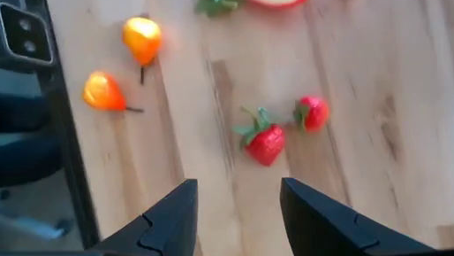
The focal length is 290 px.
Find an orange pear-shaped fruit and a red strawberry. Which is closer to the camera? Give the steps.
Orange pear-shaped fruit: at (103, 96), depth: about 23.0 cm
Red strawberry: at (312, 112), depth: about 20.9 cm
Depths: 20.9 < 23.0
Answer: red strawberry
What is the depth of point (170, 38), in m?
0.24
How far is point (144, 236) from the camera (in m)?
0.06
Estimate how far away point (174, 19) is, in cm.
24.2
